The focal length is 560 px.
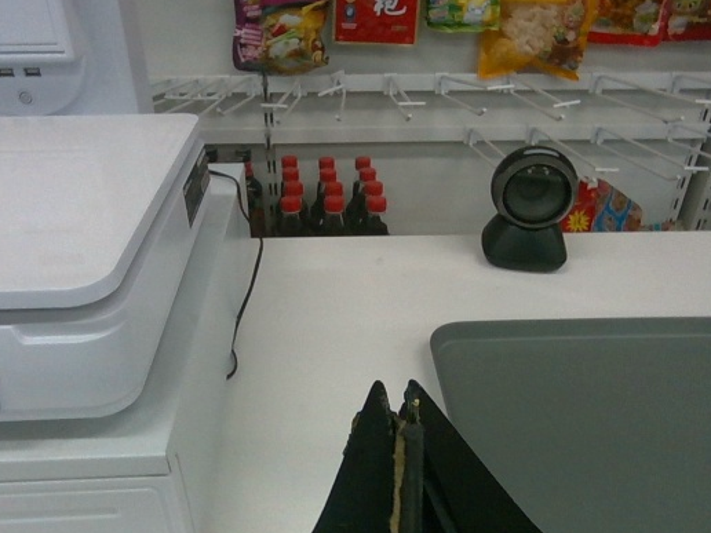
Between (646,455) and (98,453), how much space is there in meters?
0.371

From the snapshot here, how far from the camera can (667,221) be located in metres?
1.226

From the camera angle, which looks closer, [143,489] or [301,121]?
[143,489]

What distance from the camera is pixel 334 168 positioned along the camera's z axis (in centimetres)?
104.5

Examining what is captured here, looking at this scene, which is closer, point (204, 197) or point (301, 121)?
point (204, 197)

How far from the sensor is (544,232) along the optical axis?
63.2cm

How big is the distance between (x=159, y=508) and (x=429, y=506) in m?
0.253

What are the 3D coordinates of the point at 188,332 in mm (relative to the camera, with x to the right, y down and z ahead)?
(-104, 41, 345)

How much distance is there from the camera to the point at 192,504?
310 millimetres

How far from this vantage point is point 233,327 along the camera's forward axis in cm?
49.8

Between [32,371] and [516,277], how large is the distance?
0.504m

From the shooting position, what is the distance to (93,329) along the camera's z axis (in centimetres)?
24.7

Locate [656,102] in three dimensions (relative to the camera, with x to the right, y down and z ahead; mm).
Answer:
(586, -321, 1094)

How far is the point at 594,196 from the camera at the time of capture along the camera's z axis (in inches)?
39.77

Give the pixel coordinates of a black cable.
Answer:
[245,292]

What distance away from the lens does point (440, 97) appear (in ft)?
3.455

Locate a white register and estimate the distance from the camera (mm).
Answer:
[29,307], 240 mm

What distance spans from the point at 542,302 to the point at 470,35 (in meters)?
0.619

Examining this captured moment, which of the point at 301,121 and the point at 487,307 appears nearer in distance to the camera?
the point at 487,307

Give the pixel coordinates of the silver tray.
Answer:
(620, 445)
